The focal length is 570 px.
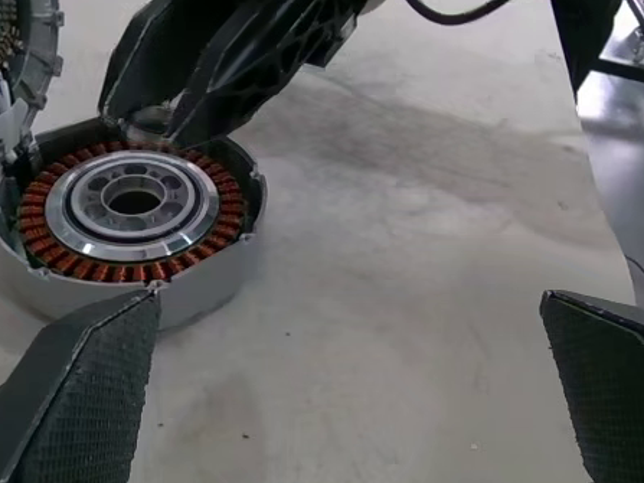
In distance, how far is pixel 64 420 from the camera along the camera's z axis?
0.213 feet

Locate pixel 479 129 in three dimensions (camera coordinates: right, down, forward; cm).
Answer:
(8.5, -6.1, 31.2)

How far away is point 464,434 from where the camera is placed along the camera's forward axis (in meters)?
0.174

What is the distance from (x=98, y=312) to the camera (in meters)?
0.085

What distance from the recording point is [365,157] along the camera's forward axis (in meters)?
0.273

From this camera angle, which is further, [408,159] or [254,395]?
[408,159]

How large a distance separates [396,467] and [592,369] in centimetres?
8.9

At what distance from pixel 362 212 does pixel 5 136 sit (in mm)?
136

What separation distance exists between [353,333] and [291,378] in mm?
29

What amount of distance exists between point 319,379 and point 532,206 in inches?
5.76

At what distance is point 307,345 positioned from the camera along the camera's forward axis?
0.188 m

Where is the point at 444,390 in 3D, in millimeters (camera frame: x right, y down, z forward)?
(40, 48, 185)

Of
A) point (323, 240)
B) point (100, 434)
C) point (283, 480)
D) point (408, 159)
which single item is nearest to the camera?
point (100, 434)

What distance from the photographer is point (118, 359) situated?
0.084 metres

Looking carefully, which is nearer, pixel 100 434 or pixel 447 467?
pixel 100 434

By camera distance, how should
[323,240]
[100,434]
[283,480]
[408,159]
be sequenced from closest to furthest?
[100,434] < [283,480] < [323,240] < [408,159]

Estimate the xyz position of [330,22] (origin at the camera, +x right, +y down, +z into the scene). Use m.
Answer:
(0.003, -0.068, 0.179)

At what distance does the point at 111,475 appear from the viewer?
0.079 metres

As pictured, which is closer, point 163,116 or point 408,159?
point 163,116

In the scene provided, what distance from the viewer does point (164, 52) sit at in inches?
6.99

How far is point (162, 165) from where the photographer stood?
0.664ft
